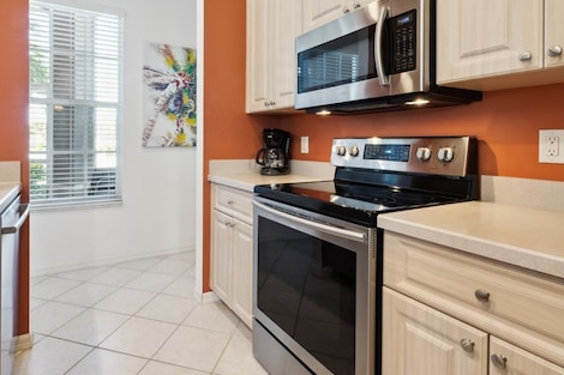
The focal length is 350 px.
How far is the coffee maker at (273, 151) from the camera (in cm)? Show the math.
Endpoints: (273, 128), (273, 175)
Physical size ≈ 33.5 cm
Size in pixels = 175 − 128 = 47 px
Depth = focal length × physical size ÷ size in pixels = 350 × 33.5 ÷ 47 = 249.5 cm
